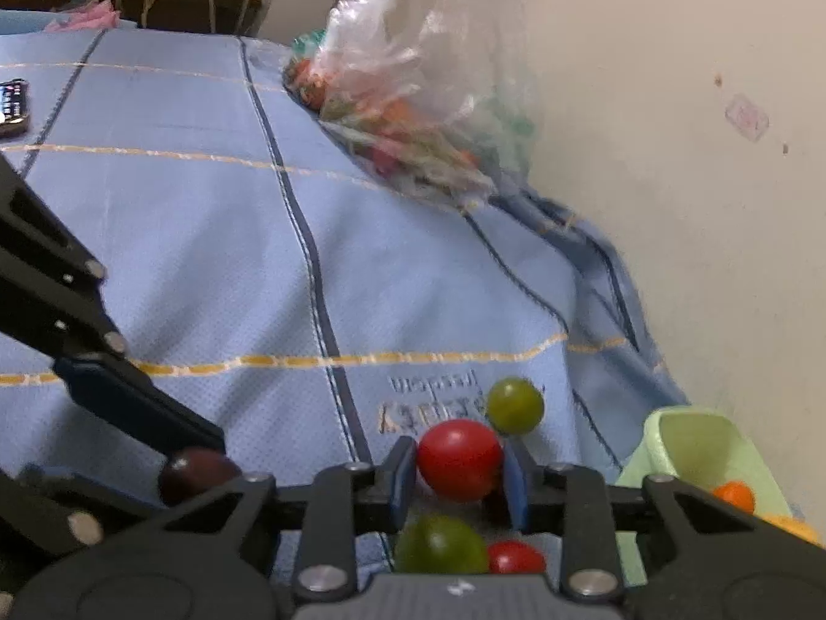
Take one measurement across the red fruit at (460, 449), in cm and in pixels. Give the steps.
Real size ≈ 2.7 cm
Endpoints: (452, 501), (466, 419)
Size in the image = √((466 - 452)² + (501 - 419)²) = 83 px
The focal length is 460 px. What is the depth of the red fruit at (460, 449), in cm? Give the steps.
Distance = focal length · real size / size in the image = 460 · 2.7 / 83 = 15.0 cm
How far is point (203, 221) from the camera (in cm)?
19.7
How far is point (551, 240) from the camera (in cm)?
38.6
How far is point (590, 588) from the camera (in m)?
0.054
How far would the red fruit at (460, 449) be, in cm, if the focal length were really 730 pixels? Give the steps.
Distance = focal length · real size / size in the image = 730 · 2.7 / 83 = 23.7 cm
